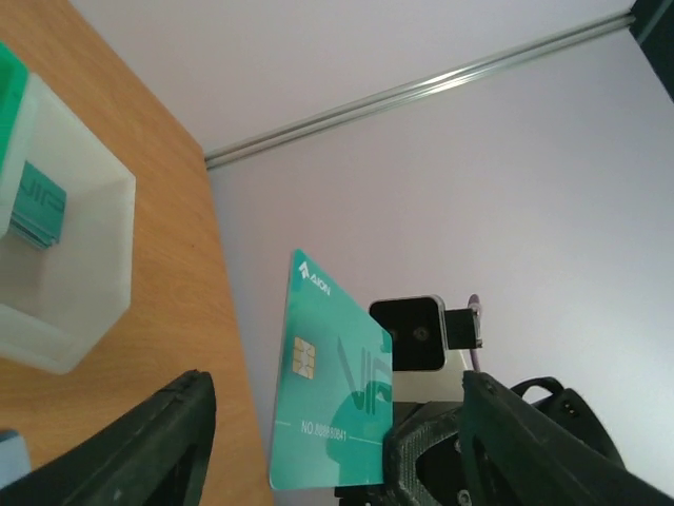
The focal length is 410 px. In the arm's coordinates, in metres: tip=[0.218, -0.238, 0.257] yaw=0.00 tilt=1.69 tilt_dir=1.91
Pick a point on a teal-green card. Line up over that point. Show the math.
Teal-green card: at (333, 421)
Where the gripper would land: (308, 405)
Gap right in the picture: about 0.012 m
Gap up in the picture: about 0.012 m (as if seen from straight overhead; perspective puts the point's pixel below the landing spot)
Picture right, in the arm's axes = (cos(yaw), sin(yaw)) = (cos(0.00), sin(0.00)) = (1.000, 0.000)
Picture up, in the arm's axes = (-sin(yaw), cos(yaw)) = (0.000, 1.000)
Move = gap right * picture right + gap up * picture up = 0.012 * (1.000, 0.000) + 0.012 * (0.000, 1.000) = (0.012, 0.012) m
New position = tip + move = (0.218, -0.238) + (0.012, 0.012) = (0.230, -0.226) m
Length of the move = sqrt(0.012^2 + 0.012^2) = 0.017 m
Lined up to begin with (within 0.02 m)? 0.017 < 0.02, so yes
